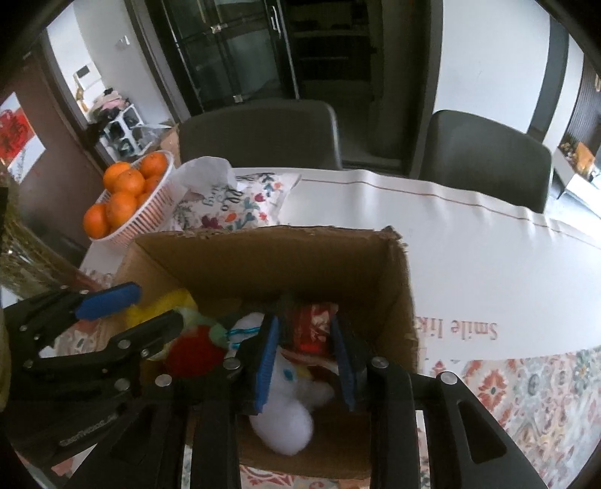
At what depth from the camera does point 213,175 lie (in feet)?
0.992

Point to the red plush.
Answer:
(192, 350)

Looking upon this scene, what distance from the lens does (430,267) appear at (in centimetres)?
28.4

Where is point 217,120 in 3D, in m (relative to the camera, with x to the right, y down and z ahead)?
(-0.179, -0.287, 0.393)

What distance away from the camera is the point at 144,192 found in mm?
366

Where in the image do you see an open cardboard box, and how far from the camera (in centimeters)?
(210, 260), 19.6 centimeters

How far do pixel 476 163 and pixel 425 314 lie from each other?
336 mm

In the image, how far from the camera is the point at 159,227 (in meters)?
0.386

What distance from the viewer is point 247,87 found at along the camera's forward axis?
1.060 metres

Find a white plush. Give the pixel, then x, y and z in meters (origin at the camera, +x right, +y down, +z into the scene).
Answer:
[289, 406], at (-0.008, 0.087, 0.117)

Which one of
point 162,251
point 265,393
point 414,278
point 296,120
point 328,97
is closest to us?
point 265,393

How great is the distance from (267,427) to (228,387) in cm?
6.7

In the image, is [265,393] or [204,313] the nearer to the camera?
[265,393]

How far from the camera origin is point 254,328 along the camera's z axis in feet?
0.659

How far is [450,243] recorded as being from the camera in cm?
29.5

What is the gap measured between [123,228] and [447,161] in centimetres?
61.2

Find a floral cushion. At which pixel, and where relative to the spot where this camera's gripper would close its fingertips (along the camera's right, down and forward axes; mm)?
(233,207), offset (-99, -108, 176)

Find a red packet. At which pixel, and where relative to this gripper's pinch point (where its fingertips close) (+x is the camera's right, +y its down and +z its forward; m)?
(314, 331), offset (0.004, -0.001, -0.020)

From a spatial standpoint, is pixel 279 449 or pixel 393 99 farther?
pixel 393 99

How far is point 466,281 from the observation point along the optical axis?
26.4 centimetres

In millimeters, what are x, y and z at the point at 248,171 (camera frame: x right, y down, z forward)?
(-108, -170, 422)

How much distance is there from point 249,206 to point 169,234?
145 mm
